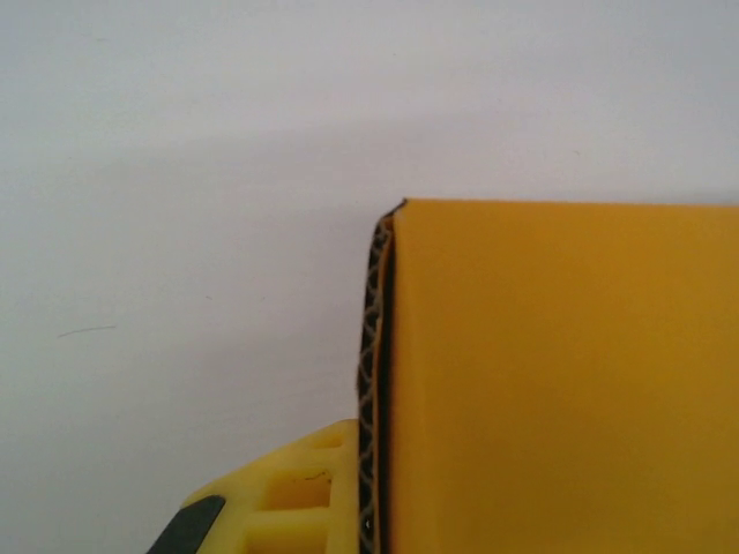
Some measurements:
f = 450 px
Quick sanity check: the point at (91,136) more than 10 cm out from the camera?
A) Yes B) No
Answer:
A
How long would a straight line from the point at (516,47) to the point at (124,290) be?
A) 11.6 cm B) 3.1 cm C) 6.0 cm D) 22.2 cm
Answer:
D
Work out how far the point at (506,60) is from the camera's viewpoint.
A) 48.7 cm B) 70.6 cm C) 23.1 cm D) 33.6 cm
Answer:
C
Which is farther away in this picture, the point at (23,525) or the point at (124,290)?
A) the point at (124,290) B) the point at (23,525)
Answer:
A
How far is the point at (23,525) away from the point at (306,354)?
A) 6.1 cm B) 8.9 cm
Answer:
B
the depth at the point at (306,354)?
A) 8.1 cm B) 14.9 cm C) 27.4 cm D) 4.4 cm
Answer:
B
